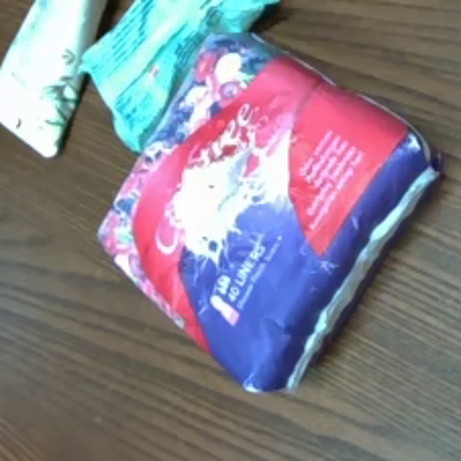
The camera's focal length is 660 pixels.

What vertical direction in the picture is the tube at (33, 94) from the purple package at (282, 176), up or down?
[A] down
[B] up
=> [B] up
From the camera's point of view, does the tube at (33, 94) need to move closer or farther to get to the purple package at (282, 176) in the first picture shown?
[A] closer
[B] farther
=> [A] closer
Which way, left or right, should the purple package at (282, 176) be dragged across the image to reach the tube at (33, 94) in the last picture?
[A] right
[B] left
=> [B] left
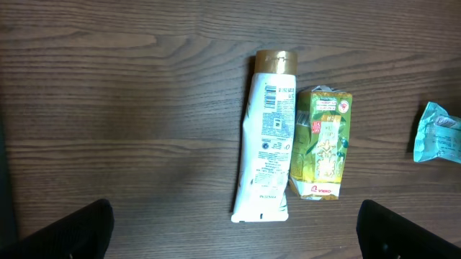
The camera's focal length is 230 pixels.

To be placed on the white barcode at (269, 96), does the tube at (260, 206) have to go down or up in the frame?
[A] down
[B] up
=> [B] up
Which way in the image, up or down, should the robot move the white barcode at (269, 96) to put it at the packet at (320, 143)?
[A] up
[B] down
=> [B] down
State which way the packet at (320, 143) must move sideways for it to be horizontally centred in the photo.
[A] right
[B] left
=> [B] left
